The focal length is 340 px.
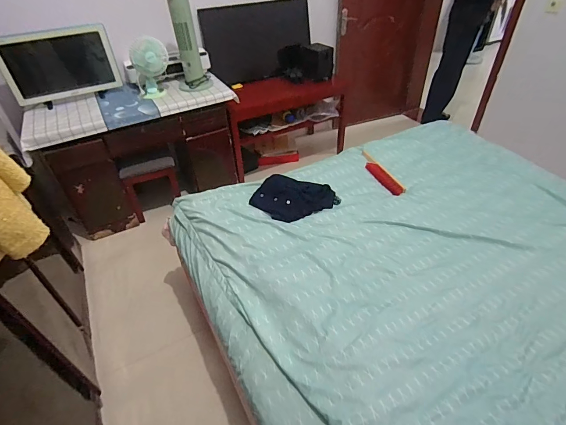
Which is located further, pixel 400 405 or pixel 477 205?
pixel 477 205

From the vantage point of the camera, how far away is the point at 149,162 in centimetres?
215.1

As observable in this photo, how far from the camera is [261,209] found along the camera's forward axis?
60.41 inches

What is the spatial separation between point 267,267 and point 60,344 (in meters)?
0.915

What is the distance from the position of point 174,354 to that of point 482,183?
1.657 meters

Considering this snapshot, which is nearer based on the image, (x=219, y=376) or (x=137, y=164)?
(x=219, y=376)

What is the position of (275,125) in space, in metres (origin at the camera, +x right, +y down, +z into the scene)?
(-0.053, -0.632, 2.472)

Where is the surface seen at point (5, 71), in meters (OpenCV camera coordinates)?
(-1.496, -0.758, 1.842)

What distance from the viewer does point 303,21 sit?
2.540 meters

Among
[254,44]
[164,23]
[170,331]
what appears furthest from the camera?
[254,44]

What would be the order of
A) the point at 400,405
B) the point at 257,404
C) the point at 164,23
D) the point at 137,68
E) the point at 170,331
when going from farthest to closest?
the point at 164,23 > the point at 137,68 > the point at 170,331 > the point at 257,404 > the point at 400,405

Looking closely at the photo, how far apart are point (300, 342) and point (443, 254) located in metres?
0.668

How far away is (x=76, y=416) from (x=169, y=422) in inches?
14.68

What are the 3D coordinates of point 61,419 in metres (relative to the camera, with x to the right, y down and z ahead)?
(-0.719, 0.671, 1.089)

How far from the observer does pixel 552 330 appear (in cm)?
103.4

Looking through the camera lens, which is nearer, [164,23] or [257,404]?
[257,404]

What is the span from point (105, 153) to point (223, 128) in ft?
2.350

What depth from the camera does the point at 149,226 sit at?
2267 mm

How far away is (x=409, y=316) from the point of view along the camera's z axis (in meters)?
1.100

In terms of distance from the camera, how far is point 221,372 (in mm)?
1489

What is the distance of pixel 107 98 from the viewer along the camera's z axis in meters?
2.065

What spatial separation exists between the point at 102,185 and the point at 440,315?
1955mm

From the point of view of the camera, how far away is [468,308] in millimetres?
1119
